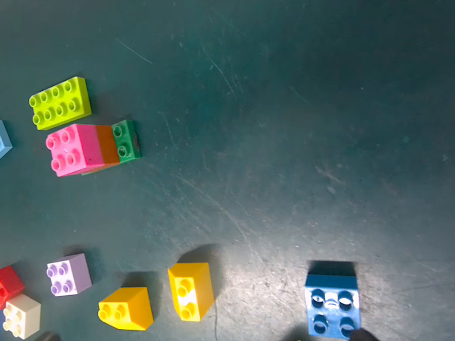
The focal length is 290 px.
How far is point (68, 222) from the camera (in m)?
0.301
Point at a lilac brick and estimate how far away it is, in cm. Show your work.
Pixel: (68, 274)
Opposite edges: (51, 280), (88, 271)
Size in pixels = √((88 − 51)² + (280 − 271)²) = 38 px
Physical size ≈ 3.7 cm
Depth = focal length × physical size / size in pixels = 290 × 3.7 / 38 = 28.2 cm
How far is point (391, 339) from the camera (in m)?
0.192
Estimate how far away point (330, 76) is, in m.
0.191
